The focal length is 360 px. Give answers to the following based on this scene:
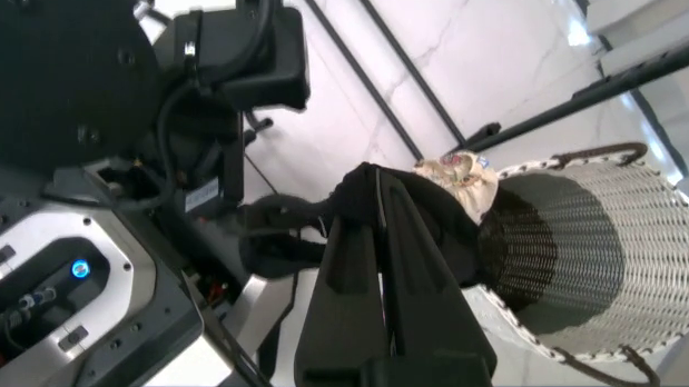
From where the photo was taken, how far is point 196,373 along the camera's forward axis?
36.4 centimetres

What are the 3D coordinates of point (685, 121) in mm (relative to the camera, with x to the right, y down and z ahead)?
(1097, -231, 1161)

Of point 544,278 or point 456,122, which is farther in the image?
point 456,122

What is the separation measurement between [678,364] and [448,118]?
3.448 feet

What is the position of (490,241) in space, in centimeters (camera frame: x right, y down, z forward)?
(40.5, 13.5, 100.7)

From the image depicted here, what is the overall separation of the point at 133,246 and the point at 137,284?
0.130 ft

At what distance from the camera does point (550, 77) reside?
1.174 m

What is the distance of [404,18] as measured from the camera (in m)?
1.064

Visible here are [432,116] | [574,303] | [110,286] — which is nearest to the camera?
[110,286]

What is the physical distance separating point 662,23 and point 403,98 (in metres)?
0.800

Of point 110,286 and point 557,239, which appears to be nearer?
point 110,286

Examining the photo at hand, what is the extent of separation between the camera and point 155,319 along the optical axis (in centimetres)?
38.0

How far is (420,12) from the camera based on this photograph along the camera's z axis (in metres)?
1.080

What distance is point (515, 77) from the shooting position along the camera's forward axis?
113.8 centimetres

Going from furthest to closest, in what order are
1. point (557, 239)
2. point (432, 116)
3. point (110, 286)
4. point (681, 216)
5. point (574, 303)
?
point (432, 116) → point (557, 239) → point (574, 303) → point (681, 216) → point (110, 286)

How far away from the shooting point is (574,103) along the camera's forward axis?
60.5 centimetres

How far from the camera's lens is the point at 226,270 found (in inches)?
25.62

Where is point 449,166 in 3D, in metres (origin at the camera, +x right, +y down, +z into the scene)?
(0.141, -0.037, 0.492)

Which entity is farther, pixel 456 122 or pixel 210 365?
pixel 456 122

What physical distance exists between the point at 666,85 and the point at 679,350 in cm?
85.0

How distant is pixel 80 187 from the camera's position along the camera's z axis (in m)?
0.372

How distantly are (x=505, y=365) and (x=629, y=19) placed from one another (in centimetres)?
111.0

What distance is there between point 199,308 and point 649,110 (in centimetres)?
150.8
